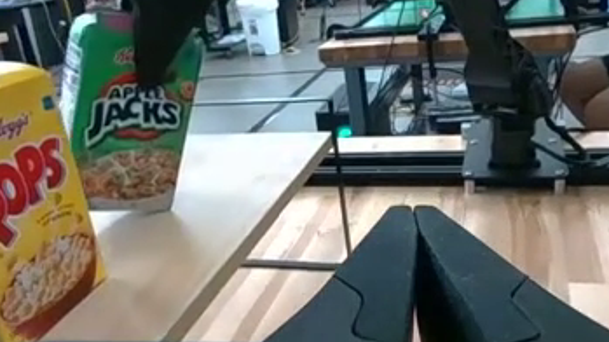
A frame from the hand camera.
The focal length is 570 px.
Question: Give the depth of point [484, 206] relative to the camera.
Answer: Around 0.658 metres.

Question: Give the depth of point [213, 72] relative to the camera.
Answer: Around 5.129 metres.

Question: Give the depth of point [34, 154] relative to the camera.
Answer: Around 0.295 metres.

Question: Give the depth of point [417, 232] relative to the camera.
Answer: Around 0.091 metres.

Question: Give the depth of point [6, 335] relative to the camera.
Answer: Around 0.279 metres.

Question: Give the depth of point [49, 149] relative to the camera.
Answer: Around 0.304 metres.

